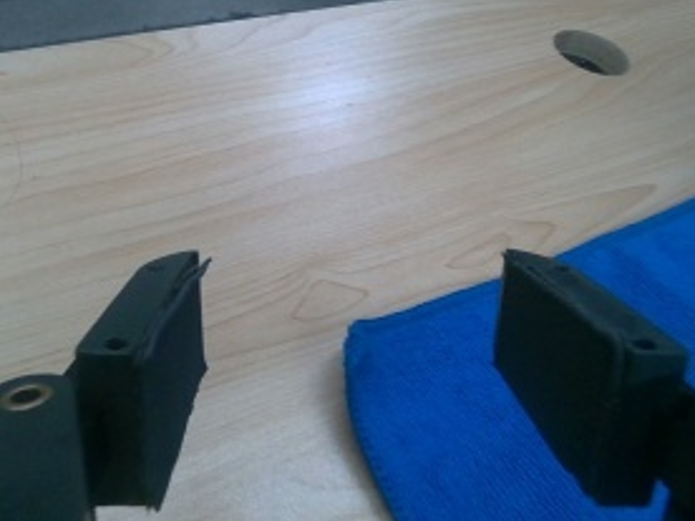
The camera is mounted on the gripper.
<question>Could you estimate how far the point at (147,54) is from the camera?
a. 26.9cm
b. 40.0cm</question>
<answer>a. 26.9cm</answer>
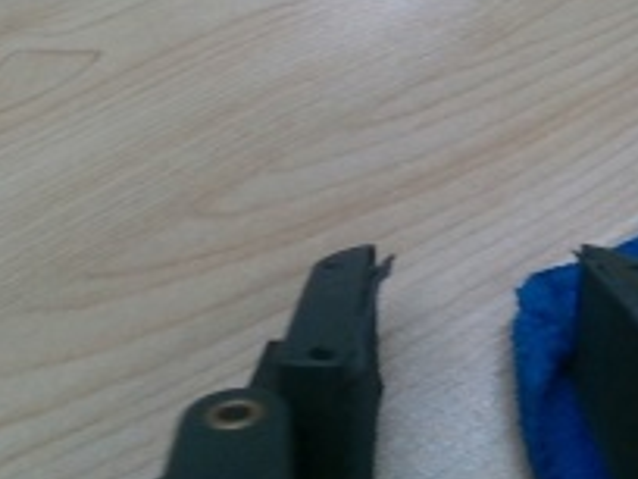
<question>Could you estimate how far the point at (51,239) is from the camera?
a. 27.7cm
b. 13.1cm</question>
<answer>b. 13.1cm</answer>
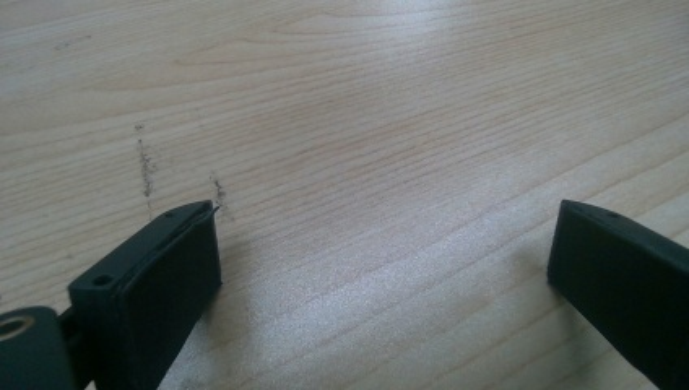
<question>Could you estimate how far the point at (369,39) is from the camera?
a. 13.9cm
b. 7.4cm
c. 26.1cm</question>
<answer>a. 13.9cm</answer>
